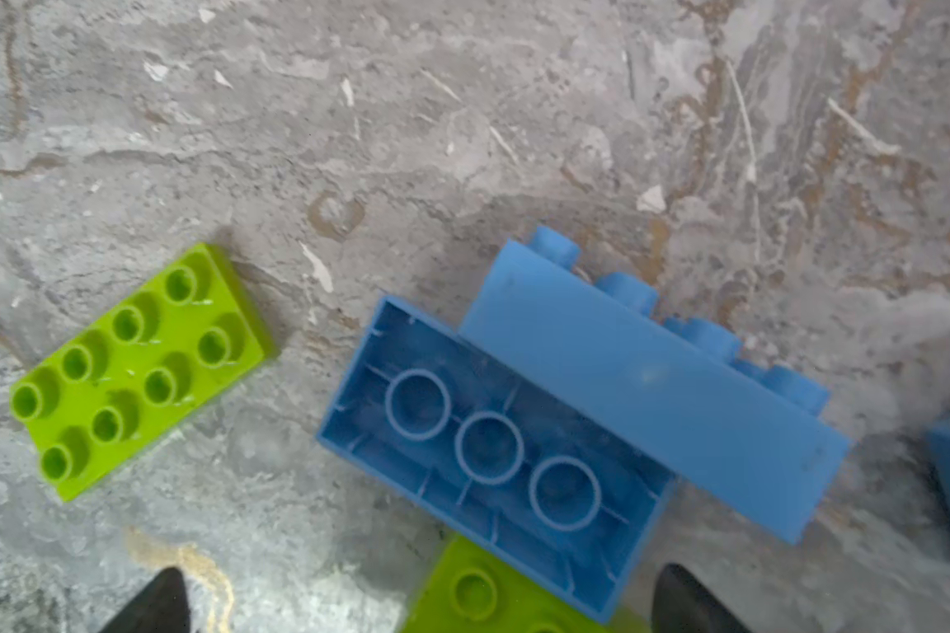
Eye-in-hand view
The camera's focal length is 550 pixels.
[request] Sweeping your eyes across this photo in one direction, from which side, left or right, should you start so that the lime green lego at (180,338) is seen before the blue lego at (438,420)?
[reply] left
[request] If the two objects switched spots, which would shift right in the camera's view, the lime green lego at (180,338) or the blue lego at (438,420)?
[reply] the lime green lego
